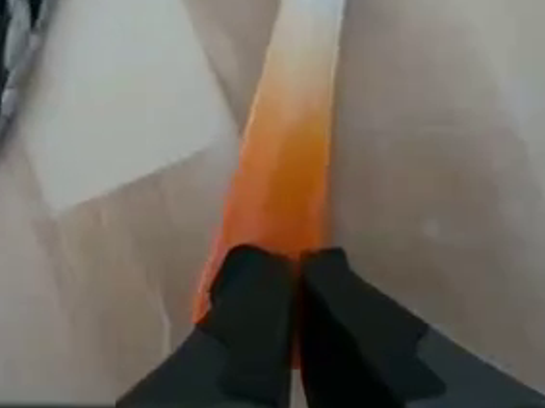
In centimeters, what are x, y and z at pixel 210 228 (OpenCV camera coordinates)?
(-1.0, 0.4, 10.0)

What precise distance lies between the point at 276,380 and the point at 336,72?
0.05m

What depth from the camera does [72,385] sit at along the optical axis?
107 millimetres

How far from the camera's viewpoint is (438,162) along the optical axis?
9.6 centimetres

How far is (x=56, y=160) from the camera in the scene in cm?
10.6

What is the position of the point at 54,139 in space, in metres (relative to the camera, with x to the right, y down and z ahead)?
(-0.038, -0.011, 0.106)

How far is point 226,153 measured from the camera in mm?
100

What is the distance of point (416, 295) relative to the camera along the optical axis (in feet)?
0.32

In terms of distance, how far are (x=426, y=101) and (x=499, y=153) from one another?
1.3 centimetres

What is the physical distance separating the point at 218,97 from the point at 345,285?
36 millimetres

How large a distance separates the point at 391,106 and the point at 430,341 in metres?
0.04

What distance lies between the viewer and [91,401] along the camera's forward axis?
106 millimetres

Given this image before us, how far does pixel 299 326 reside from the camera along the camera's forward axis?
0.09m

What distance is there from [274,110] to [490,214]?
3.7 centimetres

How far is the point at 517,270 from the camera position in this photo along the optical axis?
96 mm

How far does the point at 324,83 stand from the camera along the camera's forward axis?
9.7cm

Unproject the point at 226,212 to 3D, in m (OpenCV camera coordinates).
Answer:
(-0.008, 0.001, 0.100)
